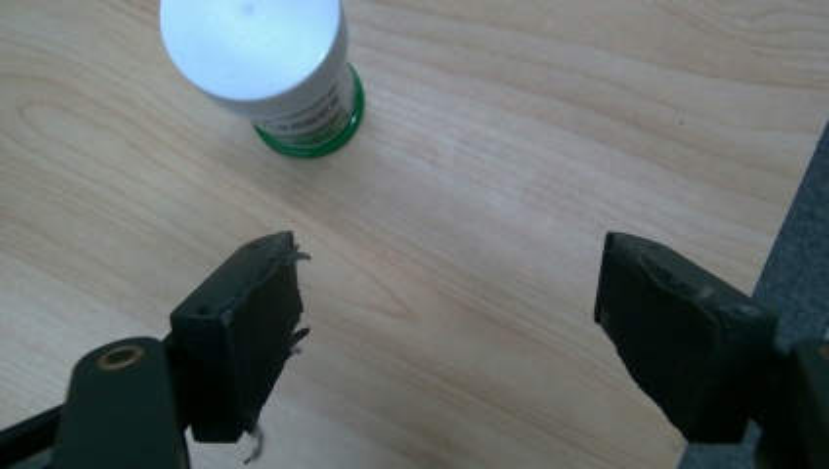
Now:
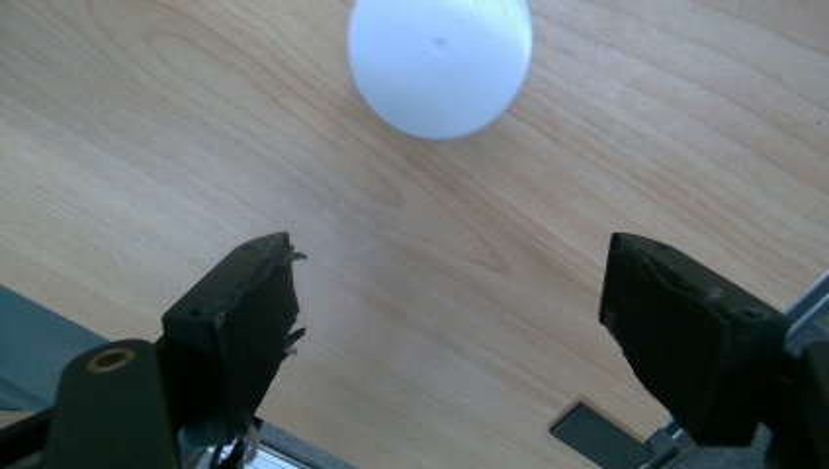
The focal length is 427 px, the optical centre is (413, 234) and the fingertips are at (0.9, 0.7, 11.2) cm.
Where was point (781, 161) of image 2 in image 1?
[662, 161]
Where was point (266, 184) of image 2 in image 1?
[133, 244]
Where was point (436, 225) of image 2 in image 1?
[324, 270]
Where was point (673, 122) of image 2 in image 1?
[546, 134]
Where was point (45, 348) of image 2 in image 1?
out of view
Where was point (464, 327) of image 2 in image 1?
[372, 398]
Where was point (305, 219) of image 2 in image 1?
[178, 281]
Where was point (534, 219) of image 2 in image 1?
[430, 250]
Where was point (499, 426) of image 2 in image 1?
out of view
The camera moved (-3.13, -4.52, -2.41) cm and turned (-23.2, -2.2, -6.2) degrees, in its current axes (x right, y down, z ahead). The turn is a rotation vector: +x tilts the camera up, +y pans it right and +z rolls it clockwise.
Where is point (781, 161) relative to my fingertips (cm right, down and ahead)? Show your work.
Same point in image 1: (662, 161)
Lens distortion: small
Without the rotation = (662, 161) rotated by (23.2, 2.2, 6.2) degrees = (745, -10)
Parallax in y = -10 - 161 = -171 px
Pixels from centre = -10 - 234 = -244 px
Depth = (focal length · move down - pixels from centre · move ahead) / parallax = (427 · (-4.52) - (-244) · (-2.41)) / (-171) = (-1930.04 - 588.04) / (-171) = -2518.08 / (-171) = 14.7 cm
Right of the camera = (x - centre x) · depth / focal length = (781 - 413) · 14.7 / 427 = 12.7 cm
Down from the camera = (y - centre y) · depth / focal length = (161 - 234) · 14.7 / 427 = -2.5 cm
From the fingertips = (right, down, depth) - fingertips = (12.7, -2.5, 14.7) - (0.9, 0.7, 11.2) = (11.8, -3.2, 3.5) cm
If I closed now, would that point be between the fingertips? no
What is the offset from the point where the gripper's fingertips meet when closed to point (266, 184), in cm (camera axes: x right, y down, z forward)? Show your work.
Same point in image 1: (133, 244)
Lens distortion: small
Without the rotation = (133, 244) rotated by (23.2, 2.2, 6.2) degrees = (142, 32)
Parallax in y = 32 - 184 = -152 px
Pixels from centre = 32 - 234 = -202 px
Depth = (focal length · move down - pixels from centre · move ahead) / parallax = (427 · (-4.52) - (-202) · (-2.41)) / (-152) = (-1930.04 - 486.82) / (-152) = -2416.86 / (-152) = 15.9 cm
Right of the camera = (x - centre x) · depth / focal length = (266 - 413) · 15.9 / 427 = -5.5 cm
Down from the camera = (y - centre y) · depth / focal length = (184 - 234) · 15.9 / 427 = -1.9 cm
From the fingertips = (right, down, depth) - fingertips = (-5.5, -1.9, 15.9) - (0.9, 0.7, 11.2) = (-6.4, -2.6, 4.7) cm
If I closed now, would that point be between the fingertips? no
